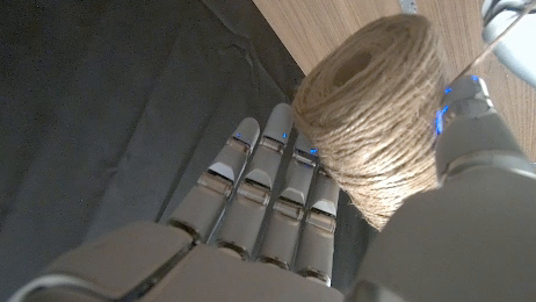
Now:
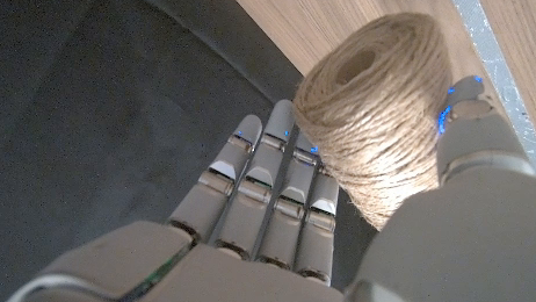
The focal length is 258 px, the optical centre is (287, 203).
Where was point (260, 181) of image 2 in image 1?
moved
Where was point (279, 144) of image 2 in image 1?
moved
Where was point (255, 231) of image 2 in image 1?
moved
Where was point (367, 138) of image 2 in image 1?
moved
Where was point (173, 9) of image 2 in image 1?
out of view
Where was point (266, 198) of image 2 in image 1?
moved
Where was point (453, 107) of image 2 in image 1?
moved
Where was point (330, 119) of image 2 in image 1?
moved
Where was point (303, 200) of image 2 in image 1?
moved
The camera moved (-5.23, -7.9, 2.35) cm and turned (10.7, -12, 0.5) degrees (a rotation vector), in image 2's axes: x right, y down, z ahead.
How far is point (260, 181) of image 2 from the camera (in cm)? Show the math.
Same point in image 1: it moved, so can't triangulate
Depth ≈ 12.7 cm
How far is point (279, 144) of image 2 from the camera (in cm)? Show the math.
Same point in image 1: it moved, so can't triangulate
Depth ≈ 13.9 cm
